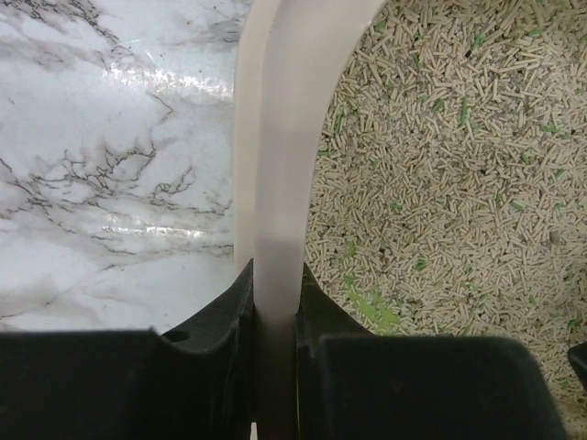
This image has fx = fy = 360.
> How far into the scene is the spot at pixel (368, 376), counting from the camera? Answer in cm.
3.1 cm or so.
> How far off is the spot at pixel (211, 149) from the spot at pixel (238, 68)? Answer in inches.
It comes to 2.0 in.
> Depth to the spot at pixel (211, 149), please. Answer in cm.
Estimated at 21.9 cm.
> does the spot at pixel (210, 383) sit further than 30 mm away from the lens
yes
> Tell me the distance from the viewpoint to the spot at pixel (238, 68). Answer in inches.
Close to 8.0 in.
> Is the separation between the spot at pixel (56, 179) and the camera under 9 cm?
no
